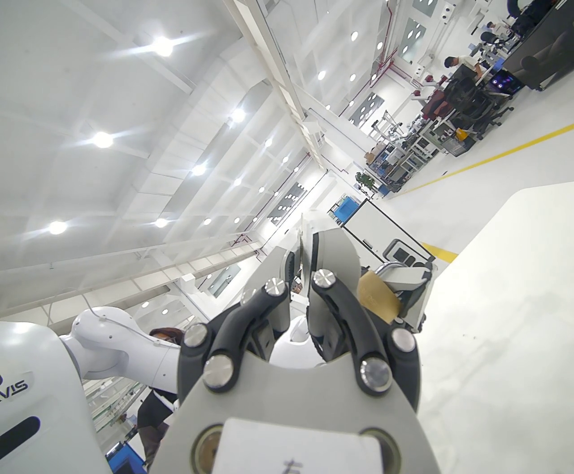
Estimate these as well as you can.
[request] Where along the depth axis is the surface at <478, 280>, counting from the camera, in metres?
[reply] 0.41
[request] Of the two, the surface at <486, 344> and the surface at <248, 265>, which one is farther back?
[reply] surface at <248, 265>
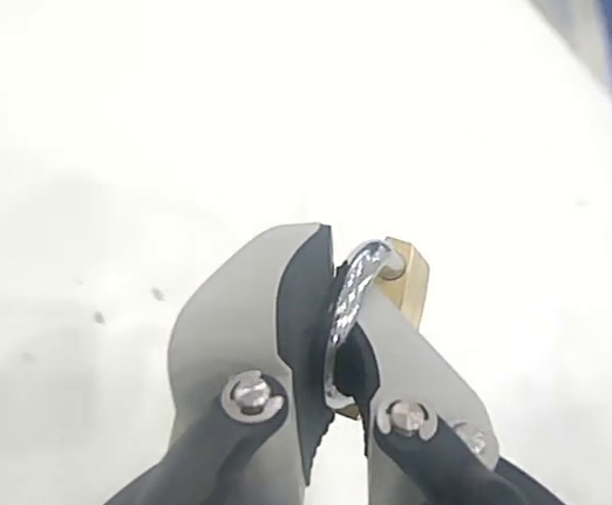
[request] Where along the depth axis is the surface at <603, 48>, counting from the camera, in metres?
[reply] 3.32
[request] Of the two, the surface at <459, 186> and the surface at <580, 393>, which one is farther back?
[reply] surface at <580, 393>
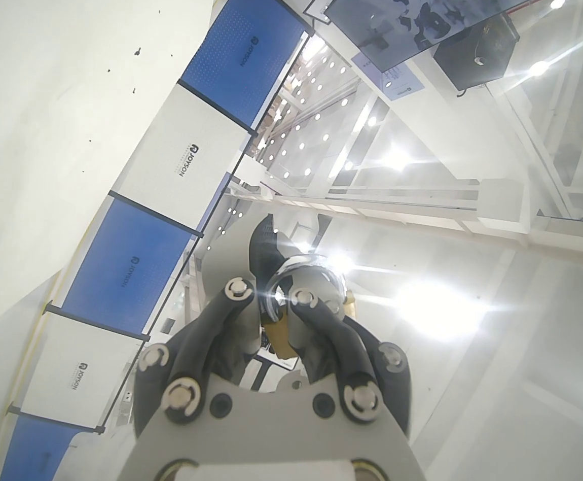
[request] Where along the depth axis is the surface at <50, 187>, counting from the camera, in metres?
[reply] 0.25
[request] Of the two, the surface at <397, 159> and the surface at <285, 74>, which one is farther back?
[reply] surface at <397, 159>
